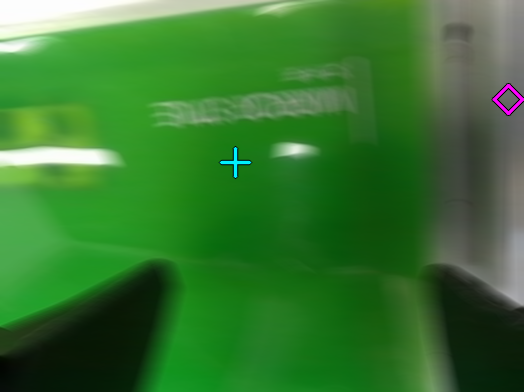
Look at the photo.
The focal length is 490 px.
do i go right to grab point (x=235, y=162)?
No.
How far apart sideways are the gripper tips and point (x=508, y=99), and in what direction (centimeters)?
Right 5.7 centimeters.
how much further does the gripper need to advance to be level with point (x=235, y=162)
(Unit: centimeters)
Approximately 1.8 centimeters.
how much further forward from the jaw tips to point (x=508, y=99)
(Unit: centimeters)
Approximately 2.7 centimeters.
